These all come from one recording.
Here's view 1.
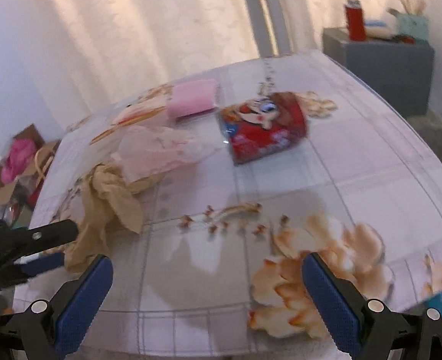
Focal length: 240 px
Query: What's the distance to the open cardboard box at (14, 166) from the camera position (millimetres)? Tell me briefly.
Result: Roughly 866 mm from the viewpoint.
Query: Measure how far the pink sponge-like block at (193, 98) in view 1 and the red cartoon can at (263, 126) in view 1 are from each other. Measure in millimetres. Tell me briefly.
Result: Around 193 mm.
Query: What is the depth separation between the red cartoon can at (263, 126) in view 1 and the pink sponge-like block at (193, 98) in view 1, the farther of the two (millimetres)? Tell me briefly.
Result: 149 mm more distance.
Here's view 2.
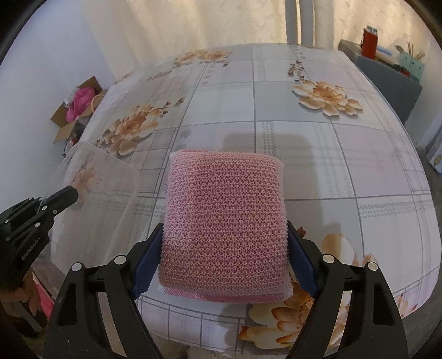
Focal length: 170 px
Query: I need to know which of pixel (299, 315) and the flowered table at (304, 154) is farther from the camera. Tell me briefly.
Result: Probably the flowered table at (304, 154).
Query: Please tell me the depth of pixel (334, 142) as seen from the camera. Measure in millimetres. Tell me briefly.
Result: Somewhere near 148 mm.
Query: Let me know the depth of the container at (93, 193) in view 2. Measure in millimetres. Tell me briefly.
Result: Its depth is about 171 mm.
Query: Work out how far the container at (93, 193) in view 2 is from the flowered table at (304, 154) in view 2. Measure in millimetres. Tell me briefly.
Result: approx 250 mm
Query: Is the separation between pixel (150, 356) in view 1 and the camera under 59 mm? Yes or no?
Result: no
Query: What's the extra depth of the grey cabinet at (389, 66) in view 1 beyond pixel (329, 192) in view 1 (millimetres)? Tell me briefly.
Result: Estimated 504 mm.
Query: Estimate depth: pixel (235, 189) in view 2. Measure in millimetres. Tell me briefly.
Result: 98 mm from the camera.
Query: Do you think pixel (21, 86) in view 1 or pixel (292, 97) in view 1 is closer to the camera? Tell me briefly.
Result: Pretty sure it's pixel (292, 97) in view 1.
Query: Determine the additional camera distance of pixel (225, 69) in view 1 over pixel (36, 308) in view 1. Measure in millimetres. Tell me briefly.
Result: About 454 mm further away.
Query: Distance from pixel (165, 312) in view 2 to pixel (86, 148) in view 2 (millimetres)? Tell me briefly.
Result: Around 297 mm.
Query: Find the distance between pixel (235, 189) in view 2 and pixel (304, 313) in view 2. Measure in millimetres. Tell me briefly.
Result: I get 105 mm.
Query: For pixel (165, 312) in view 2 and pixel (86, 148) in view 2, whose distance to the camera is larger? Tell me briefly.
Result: Pixel (86, 148) in view 2 is further away.
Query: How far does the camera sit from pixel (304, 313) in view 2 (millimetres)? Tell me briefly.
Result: Estimated at 84 mm.
